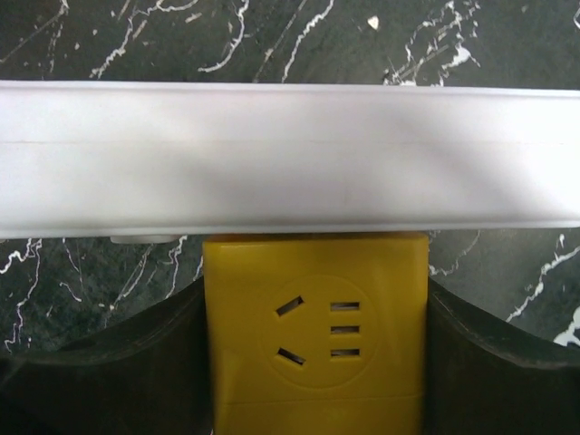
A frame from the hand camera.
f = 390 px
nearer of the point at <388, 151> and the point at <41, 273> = point at <388, 151>
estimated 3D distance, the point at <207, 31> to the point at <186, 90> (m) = 0.091
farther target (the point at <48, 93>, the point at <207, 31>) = point at <207, 31>
